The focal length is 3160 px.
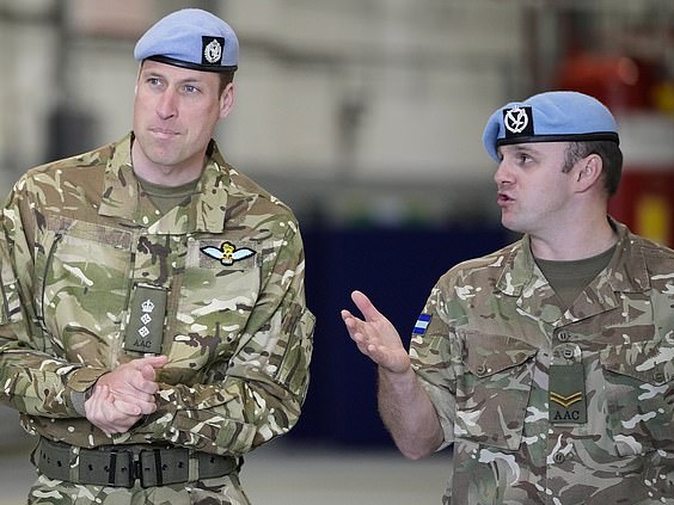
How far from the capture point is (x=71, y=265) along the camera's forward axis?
6.35 metres

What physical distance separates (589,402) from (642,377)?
0.12 meters

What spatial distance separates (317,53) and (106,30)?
234cm

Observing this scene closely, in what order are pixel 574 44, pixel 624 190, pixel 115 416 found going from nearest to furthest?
pixel 115 416 → pixel 624 190 → pixel 574 44

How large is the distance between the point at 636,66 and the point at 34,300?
12.0 meters

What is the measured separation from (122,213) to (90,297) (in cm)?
21

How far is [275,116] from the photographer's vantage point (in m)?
21.4

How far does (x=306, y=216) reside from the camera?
2037 cm

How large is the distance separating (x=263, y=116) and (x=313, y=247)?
179 cm

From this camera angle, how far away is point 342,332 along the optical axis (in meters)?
19.1

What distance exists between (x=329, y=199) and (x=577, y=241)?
14.8 m

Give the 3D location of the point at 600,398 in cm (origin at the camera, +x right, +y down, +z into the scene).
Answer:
(55, 30, 657)

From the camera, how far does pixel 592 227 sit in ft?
22.3

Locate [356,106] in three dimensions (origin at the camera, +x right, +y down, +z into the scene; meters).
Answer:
(0.14, -1.02, 22.13)

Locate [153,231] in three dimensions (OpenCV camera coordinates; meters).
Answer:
(-0.38, -0.04, 6.46)

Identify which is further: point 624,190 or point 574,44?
point 574,44

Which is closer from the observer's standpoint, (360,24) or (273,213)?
(273,213)

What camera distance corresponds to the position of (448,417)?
22.3 ft

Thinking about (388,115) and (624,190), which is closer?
(624,190)

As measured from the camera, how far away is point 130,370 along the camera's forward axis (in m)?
5.89

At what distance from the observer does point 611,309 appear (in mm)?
6675

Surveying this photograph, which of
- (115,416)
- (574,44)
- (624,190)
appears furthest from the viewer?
(574,44)

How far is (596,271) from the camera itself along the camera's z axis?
22.3 ft
